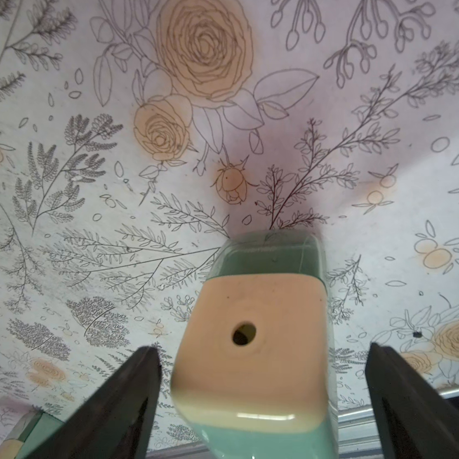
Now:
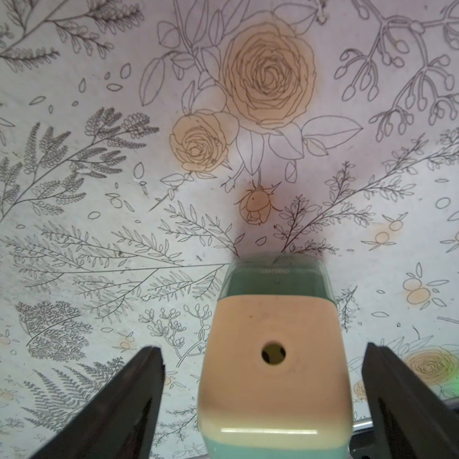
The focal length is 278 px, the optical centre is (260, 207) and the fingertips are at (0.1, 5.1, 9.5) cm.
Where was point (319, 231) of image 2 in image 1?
[303, 201]
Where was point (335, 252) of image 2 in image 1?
[325, 221]
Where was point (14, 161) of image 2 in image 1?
[25, 180]
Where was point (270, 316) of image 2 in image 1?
[246, 296]
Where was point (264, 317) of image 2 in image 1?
[240, 298]
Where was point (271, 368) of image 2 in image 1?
[239, 350]
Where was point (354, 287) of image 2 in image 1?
[358, 256]
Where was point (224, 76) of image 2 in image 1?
[163, 57]
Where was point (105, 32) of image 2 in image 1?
[52, 43]
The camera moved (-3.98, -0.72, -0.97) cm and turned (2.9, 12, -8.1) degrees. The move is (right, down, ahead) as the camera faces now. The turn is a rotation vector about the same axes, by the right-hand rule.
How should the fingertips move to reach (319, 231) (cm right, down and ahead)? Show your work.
Match in image 1: (303, 201)
Lens distortion: small
Corrected for the turn = (303, 201) rotated by (-2.9, -12, 8.1) degrees = (244, 217)
Parallax in x = 244 − 319 = -75 px
Pixels from centre = 244 − 260 = -16 px
Depth = (focal length × move right − pixels from centre × move ahead) / parallax = (278 × (-3.98) − (-16) × (-0.97)) / (-75) = (-1106.44 − 15.52) / (-75) = -1121.96 / (-75) = 15.0 cm
Right of the camera = (x − centre x) × depth / focal length = (319 − 260) × 15.0 / 278 = 3.2 cm
Down from the camera = (y − centre y) × depth / focal length = (231 − 207) × 15.0 / 278 = 1.3 cm
From the fingertips = (right, down, depth) − fingertips = (3.2, 1.3, 15.0) − (0.1, 5.1, 9.5) = (3.1, -3.8, 5.5) cm
Between the fingers? no
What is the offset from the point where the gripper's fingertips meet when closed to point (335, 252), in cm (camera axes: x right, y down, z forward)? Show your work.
Match in image 1: (325, 221)
Lens distortion: small
Corrected for the turn = (325, 221) rotated by (-2.9, -12, 8.1) degrees = (262, 239)
Parallax in x = 262 − 335 = -73 px
Pixels from centre = 262 − 260 = 2 px
Depth = (focal length × move right − pixels from centre × move ahead) / parallax = (278 × (-3.98) − 2 × (-0.97)) / (-73) = (-1106.44 − (-1.94)) / (-73) = -1104.5 / (-73) = 15.1 cm
Right of the camera ≈ 4.1 cm
Down from the camera ≈ 2.3 cm
From the fingertips = (right, down, depth) − fingertips = (4.1, 2.3, 15.1) − (0.1, 5.1, 9.5) = (4.0, -2.8, 5.6) cm
Between the fingers? no
